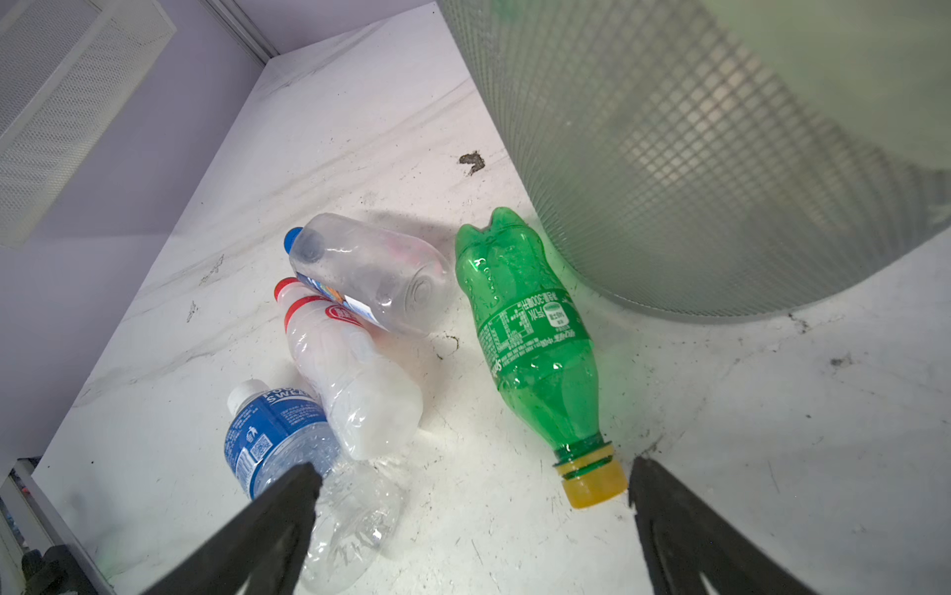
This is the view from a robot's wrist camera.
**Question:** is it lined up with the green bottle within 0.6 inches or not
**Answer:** No

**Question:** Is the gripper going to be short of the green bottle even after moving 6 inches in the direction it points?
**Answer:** No

